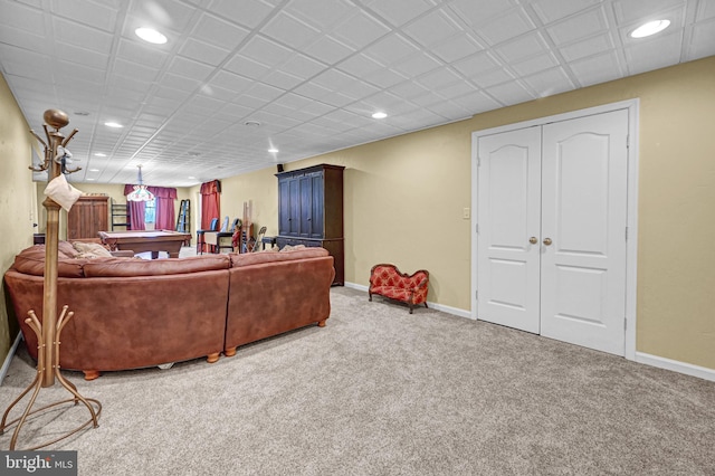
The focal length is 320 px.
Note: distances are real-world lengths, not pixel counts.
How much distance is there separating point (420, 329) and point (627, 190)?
7.68 feet

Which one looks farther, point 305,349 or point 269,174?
point 269,174

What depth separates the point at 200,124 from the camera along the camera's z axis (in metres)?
4.27

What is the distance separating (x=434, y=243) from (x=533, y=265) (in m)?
1.29

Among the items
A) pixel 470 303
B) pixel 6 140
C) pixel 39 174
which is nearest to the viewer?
pixel 6 140

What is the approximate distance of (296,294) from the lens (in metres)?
3.25

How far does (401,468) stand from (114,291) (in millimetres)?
2257

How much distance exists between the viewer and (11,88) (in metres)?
3.03

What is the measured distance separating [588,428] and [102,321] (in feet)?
10.8

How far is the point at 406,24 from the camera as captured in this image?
2.07 m

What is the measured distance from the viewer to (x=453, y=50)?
7.84 feet

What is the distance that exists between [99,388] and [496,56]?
383 cm

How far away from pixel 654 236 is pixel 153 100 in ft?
16.2

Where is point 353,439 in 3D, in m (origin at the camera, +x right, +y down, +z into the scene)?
(-0.02, 1.11, 1.74)

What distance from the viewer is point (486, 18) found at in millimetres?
2012

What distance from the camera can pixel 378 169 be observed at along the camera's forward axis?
5094 mm

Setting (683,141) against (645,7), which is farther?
(683,141)

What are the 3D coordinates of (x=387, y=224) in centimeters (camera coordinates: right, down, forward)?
(47, -22, 502)

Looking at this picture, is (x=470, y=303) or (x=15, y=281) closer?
(x=15, y=281)

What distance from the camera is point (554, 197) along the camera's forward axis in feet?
10.6

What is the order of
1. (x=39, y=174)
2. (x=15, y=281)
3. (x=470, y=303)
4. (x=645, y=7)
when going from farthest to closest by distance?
(x=39, y=174), (x=470, y=303), (x=15, y=281), (x=645, y=7)

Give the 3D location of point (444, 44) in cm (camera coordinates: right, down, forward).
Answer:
(63, -141, 230)

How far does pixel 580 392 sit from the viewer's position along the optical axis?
225cm
